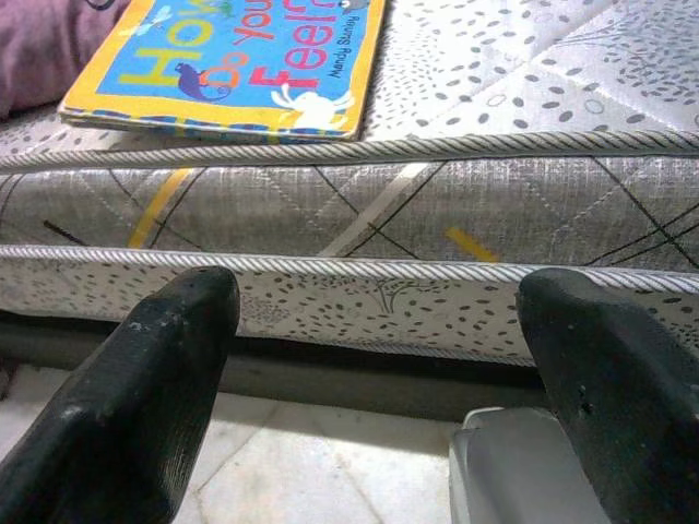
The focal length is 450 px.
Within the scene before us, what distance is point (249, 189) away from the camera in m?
0.257

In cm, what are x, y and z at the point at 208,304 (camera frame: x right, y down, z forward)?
(-2.6, 0.7, 8.0)

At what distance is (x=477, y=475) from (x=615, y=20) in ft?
0.853

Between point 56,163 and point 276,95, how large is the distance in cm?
16.0

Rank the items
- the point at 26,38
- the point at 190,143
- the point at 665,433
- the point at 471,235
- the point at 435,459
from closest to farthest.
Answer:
the point at 665,433 < the point at 471,235 < the point at 190,143 < the point at 26,38 < the point at 435,459

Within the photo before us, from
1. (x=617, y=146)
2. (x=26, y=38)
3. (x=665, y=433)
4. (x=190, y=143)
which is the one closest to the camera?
(x=665, y=433)

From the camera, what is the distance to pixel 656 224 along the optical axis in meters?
0.204

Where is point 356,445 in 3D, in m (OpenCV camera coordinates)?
(0.006, 0.226, 0.549)

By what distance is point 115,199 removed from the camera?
29.0cm

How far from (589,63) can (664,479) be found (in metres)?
0.236

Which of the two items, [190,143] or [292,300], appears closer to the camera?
[190,143]

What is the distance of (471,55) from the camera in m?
0.257

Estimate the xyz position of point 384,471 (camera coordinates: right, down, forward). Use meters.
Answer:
(0.040, 0.248, 0.528)

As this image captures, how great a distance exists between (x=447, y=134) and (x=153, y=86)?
0.182 m

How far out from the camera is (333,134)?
0.238 metres

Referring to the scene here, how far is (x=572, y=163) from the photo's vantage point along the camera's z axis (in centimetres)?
20.5

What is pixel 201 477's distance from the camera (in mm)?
567

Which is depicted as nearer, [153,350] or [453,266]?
[153,350]

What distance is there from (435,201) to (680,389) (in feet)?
0.597

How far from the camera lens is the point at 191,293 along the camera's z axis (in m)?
0.079

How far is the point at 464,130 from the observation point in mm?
225

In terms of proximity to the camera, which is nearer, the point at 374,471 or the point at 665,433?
the point at 665,433

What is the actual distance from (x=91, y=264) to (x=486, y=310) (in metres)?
0.299
